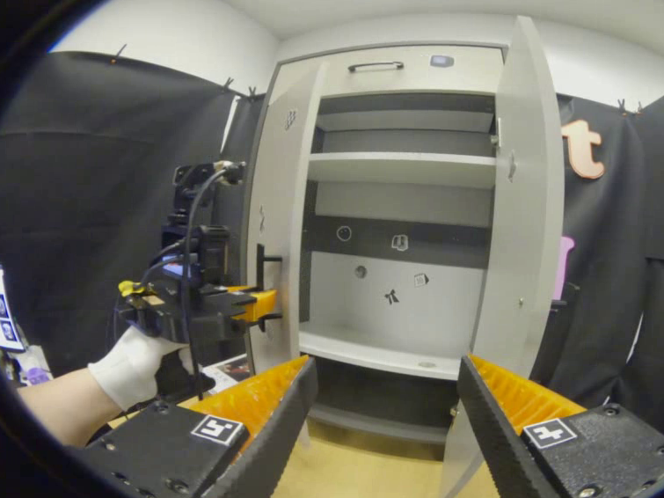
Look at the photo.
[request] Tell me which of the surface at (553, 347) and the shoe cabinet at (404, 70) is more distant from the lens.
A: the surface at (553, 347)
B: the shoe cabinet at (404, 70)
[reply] A: the surface at (553, 347)
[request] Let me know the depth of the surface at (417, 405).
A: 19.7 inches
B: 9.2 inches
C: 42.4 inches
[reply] B: 9.2 inches
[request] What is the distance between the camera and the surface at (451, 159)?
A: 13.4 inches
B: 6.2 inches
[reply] B: 6.2 inches
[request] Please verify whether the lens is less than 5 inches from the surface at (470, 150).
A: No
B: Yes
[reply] A: No
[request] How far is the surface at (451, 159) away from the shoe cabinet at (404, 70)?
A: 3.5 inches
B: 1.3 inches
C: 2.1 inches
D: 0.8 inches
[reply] A: 3.5 inches
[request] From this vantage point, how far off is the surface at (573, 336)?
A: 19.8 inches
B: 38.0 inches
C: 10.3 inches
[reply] C: 10.3 inches
